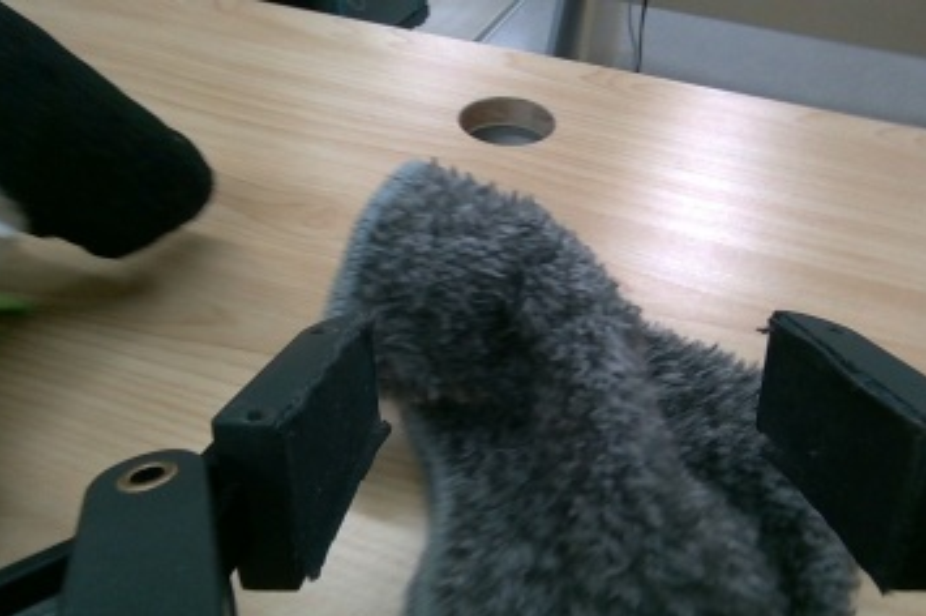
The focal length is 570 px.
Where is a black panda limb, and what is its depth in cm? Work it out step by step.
Position in the image: (84, 144)
Opposite edges: (17, 198), (106, 80)
Apparent span = sqrt((106 - 17)^2 + (198 - 80)^2) = 148 px
Actual span: about 4.1 cm
Depth = focal length * actual span / apparent span = 570 * 4.1 / 148 = 15.8 cm
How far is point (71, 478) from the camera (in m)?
0.151
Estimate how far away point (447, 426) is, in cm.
14.8
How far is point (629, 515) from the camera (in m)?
0.104
